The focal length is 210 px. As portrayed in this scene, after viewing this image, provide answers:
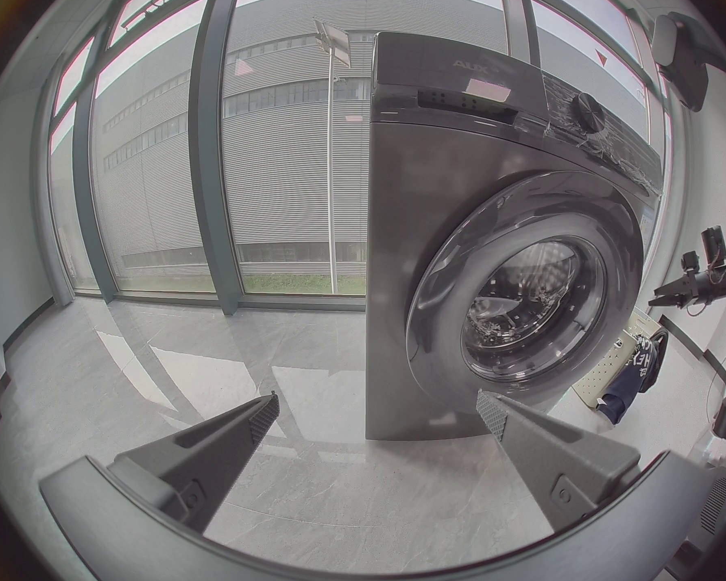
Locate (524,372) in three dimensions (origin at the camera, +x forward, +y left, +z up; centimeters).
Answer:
(36.5, -34.7, -17.8)

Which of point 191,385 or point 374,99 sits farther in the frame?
point 191,385

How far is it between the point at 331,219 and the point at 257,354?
0.706 m

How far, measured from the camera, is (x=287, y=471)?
1.471 feet

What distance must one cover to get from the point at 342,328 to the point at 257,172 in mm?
868

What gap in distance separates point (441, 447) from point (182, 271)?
1.636 metres

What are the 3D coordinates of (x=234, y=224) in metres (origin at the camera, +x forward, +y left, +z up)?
(1.010, 0.690, 0.352)

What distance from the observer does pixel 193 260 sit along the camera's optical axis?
42.68 inches

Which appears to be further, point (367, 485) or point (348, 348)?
point (348, 348)

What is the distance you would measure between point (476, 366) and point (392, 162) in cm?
38.3

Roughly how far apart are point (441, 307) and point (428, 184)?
0.509ft

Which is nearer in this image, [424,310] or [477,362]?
[424,310]

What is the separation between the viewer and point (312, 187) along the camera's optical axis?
36.09 inches

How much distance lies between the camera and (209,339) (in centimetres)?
91.4

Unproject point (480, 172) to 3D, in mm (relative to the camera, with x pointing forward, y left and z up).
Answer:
(210, -139, 141)

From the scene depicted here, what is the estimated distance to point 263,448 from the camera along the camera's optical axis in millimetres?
501

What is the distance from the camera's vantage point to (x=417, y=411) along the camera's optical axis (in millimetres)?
442

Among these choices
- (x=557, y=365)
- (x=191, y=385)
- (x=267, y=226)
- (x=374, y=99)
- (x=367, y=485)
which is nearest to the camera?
(x=374, y=99)

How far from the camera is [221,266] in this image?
993mm

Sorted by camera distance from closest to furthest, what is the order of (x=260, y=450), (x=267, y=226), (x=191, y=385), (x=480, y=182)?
(x=480, y=182) < (x=260, y=450) < (x=191, y=385) < (x=267, y=226)

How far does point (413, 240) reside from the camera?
260 mm

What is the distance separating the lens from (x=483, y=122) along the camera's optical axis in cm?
17.9

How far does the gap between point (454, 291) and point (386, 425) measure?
0.413 meters
